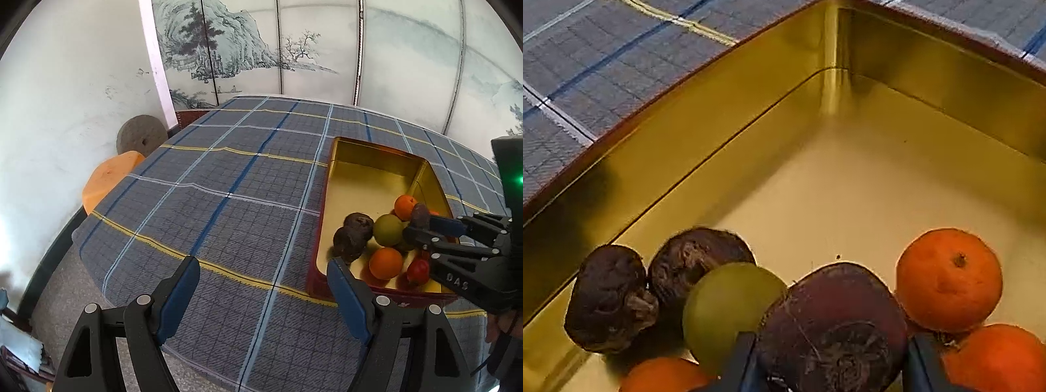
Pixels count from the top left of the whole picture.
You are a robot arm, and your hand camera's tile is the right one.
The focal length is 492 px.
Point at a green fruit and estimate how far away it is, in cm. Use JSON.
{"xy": [725, 311], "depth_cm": 13.7}
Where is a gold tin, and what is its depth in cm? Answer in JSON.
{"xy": [963, 62], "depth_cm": 21.6}
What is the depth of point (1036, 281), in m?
0.19
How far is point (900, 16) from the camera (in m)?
0.22
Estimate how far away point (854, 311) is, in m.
0.10
